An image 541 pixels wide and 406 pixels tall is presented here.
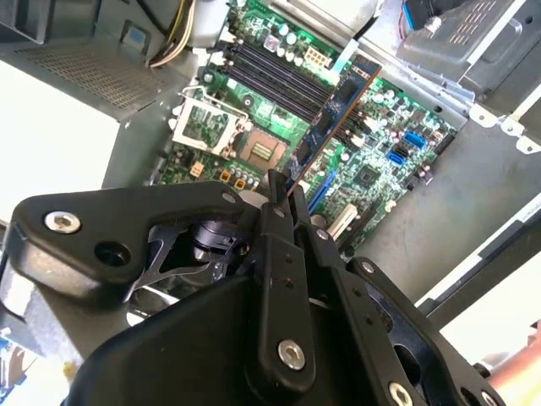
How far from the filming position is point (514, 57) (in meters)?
0.300

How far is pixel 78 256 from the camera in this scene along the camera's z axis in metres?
0.065

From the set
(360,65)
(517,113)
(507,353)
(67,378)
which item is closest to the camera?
(67,378)

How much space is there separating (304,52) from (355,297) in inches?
10.50

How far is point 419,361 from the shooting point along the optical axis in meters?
0.092

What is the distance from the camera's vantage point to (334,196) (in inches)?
14.61

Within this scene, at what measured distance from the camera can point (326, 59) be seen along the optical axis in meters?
0.294

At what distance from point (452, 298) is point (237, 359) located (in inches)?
8.36

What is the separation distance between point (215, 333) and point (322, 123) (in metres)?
0.110

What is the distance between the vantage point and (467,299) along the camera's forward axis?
0.227m

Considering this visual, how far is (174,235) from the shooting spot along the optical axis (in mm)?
96

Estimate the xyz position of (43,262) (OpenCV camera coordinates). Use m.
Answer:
(-0.044, 0.012, 0.064)

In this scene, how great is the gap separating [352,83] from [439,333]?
0.098 meters

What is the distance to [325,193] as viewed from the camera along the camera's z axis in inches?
14.20

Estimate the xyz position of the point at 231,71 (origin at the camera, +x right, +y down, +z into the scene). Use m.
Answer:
(-0.036, -0.122, 0.309)

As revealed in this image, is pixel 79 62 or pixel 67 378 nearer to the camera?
pixel 67 378

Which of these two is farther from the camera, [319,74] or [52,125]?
[319,74]

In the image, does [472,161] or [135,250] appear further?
[472,161]

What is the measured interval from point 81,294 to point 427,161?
346mm

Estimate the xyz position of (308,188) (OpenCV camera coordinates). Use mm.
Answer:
(43, -16, 368)

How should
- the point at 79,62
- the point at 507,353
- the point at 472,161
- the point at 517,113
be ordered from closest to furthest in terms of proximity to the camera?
the point at 517,113, the point at 79,62, the point at 472,161, the point at 507,353

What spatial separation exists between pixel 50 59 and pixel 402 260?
32.9 centimetres

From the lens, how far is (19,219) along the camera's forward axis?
6.5 cm
